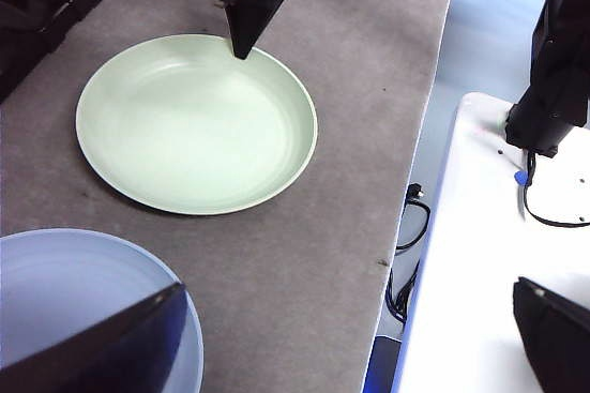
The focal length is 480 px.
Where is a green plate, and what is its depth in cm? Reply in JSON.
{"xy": [193, 122], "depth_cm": 45.1}
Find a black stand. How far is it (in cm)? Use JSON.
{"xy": [557, 69], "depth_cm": 44.2}
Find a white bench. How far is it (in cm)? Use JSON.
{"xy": [471, 293], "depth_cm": 42.7}
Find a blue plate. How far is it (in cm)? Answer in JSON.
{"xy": [65, 293], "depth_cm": 34.6}
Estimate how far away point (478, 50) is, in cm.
175.9
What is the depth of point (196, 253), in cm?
38.8
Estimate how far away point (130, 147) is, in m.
0.423
